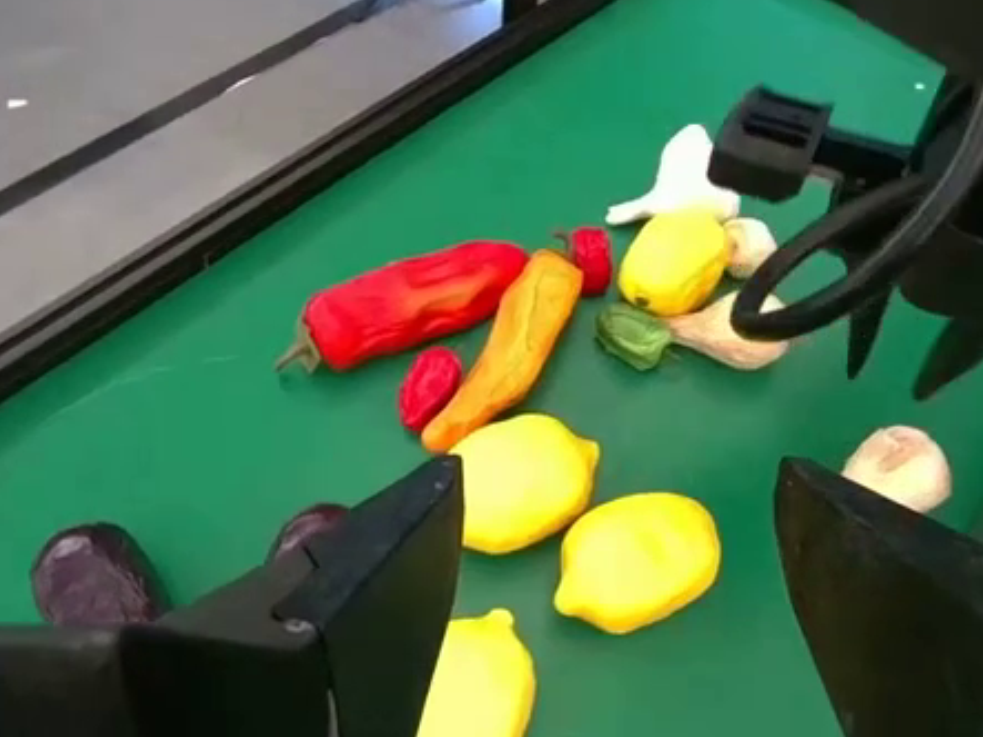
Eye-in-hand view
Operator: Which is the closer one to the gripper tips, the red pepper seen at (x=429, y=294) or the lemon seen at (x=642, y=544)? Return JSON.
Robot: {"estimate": "lemon"}
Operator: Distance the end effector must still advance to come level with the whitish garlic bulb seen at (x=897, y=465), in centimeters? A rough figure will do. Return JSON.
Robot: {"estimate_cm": 19}
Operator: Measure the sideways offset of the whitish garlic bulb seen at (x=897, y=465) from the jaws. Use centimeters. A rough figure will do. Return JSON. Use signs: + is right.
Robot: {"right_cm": 14}
